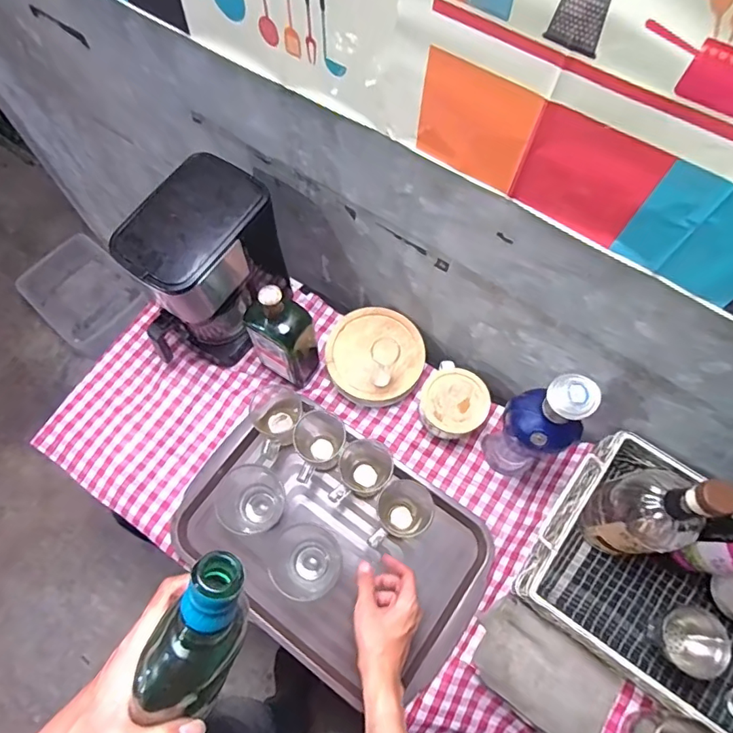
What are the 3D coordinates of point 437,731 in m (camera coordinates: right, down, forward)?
(0.091, 0.479, 0.621)

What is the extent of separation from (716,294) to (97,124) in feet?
3.652

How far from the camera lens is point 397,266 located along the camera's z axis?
0.697 metres

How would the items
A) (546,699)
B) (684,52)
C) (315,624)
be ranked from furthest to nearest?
1. (315,624)
2. (546,699)
3. (684,52)

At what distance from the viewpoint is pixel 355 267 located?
774 mm

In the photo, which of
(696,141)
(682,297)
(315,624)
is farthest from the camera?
(315,624)

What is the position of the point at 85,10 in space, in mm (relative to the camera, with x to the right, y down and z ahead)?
(-387, -485, 683)

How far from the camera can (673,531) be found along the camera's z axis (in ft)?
1.826

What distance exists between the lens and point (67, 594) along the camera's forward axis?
1.273 m

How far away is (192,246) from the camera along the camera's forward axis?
615mm

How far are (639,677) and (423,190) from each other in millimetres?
600

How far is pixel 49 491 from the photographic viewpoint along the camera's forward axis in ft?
4.418

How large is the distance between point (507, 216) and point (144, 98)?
2.008 ft

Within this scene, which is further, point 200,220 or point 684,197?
point 200,220

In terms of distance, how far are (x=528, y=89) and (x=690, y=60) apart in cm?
11.0

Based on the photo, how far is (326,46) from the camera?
491 mm

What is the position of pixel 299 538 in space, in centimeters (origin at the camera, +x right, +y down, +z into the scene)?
(-9.8, 24.9, 68.9)

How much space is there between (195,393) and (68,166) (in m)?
0.820

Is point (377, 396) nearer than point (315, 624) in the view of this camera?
No

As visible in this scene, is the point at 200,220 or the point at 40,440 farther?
the point at 40,440

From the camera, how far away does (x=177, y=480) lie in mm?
740

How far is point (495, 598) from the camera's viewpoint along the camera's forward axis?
0.654 m

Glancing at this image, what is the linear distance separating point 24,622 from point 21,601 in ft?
0.176
